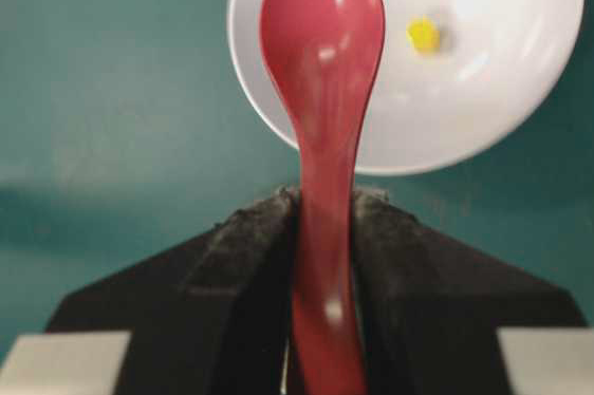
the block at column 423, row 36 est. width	1.3 centimetres
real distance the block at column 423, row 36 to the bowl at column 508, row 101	5.8 centimetres
